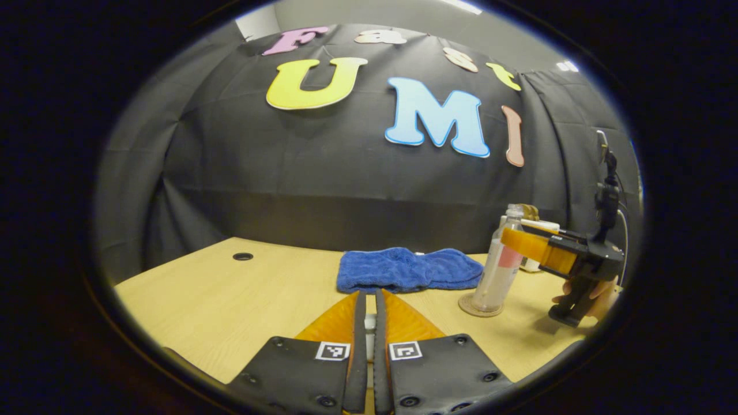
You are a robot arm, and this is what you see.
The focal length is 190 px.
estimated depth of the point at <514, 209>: 234 mm
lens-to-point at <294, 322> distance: 218 mm
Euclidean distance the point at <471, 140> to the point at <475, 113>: 164 mm
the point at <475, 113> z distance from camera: 556 mm
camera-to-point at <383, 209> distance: 565 mm
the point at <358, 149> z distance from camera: 532 mm
